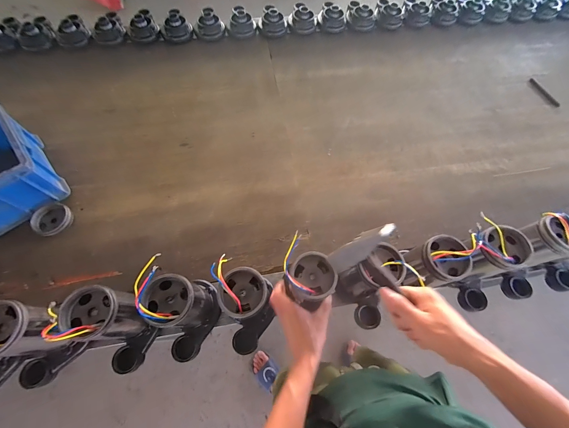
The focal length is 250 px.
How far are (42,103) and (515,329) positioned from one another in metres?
2.382

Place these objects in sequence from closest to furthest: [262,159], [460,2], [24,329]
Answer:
[24,329] < [262,159] < [460,2]

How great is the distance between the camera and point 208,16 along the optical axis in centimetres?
102.3

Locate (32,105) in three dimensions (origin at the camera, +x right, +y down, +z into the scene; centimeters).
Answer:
(-83.4, -35.9, 85.4)

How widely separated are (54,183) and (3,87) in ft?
1.712

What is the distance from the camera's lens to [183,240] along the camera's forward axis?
0.687 m

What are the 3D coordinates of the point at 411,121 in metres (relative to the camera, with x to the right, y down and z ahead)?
(0.451, -0.327, 0.895)

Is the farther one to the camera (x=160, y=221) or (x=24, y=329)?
(x=160, y=221)

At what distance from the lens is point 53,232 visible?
0.656m

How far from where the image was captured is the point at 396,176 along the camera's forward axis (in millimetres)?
799

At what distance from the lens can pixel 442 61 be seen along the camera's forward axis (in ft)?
3.359

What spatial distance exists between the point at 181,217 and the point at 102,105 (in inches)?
21.73

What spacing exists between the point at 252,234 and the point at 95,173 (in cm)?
53.2

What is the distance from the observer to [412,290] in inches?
13.82

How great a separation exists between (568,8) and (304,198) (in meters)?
1.653

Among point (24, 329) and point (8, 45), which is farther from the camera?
point (8, 45)

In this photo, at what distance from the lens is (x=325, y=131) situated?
0.848 m

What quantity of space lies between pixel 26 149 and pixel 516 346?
226.8 cm

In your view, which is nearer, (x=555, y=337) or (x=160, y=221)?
(x=160, y=221)

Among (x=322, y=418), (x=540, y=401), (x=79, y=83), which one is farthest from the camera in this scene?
(x=79, y=83)

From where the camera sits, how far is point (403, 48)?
1.073 meters

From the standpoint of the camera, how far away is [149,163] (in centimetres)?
77.7

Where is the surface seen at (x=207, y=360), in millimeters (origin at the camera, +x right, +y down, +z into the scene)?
(-383, 733, 1261)
